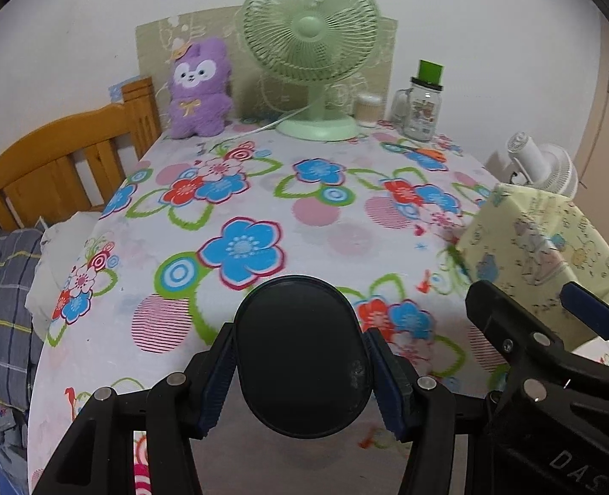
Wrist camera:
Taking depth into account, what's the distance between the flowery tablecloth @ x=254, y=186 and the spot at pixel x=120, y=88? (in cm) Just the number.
44.2
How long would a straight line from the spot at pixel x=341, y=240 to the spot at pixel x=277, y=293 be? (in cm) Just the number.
15.4
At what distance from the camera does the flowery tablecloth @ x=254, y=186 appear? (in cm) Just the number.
32.8
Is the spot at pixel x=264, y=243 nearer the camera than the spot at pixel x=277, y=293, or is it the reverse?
spot at pixel x=277, y=293
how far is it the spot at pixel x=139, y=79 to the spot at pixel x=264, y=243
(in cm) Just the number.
50.7
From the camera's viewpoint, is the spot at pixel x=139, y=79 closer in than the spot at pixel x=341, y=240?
no
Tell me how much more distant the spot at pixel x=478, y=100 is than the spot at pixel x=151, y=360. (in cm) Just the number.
40.0
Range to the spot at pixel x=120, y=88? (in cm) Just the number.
39.1
